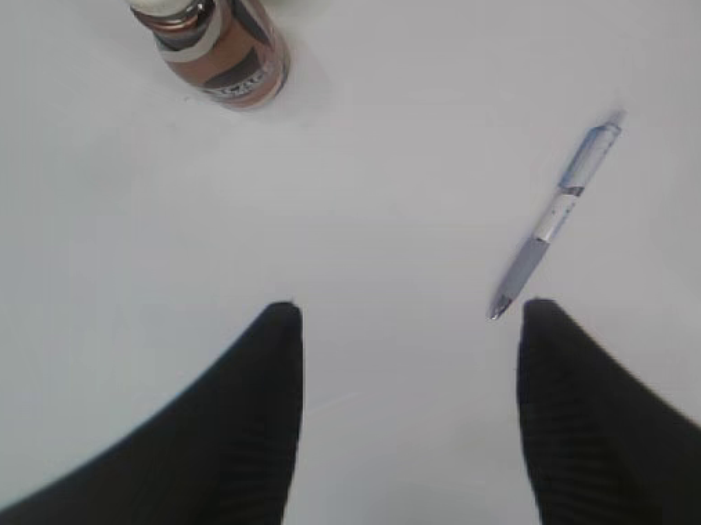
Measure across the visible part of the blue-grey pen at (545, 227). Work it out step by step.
Actual size ~ 14.7 cm
Edges: (490, 317), (615, 114)
Size in pixels = sqrt((615 - 490)**2 + (317 - 114)**2) = 238 px
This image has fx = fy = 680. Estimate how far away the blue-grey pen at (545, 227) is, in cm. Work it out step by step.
Distance = focal length * actual size / size in pixels = 680 * 14.7 / 238 = 42.0 cm
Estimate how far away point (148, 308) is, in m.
0.414
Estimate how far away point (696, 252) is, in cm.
41.4
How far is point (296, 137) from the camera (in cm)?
42.2
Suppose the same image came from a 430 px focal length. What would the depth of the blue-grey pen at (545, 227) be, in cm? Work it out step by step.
Distance = focal length * actual size / size in pixels = 430 * 14.7 / 238 = 26.6 cm
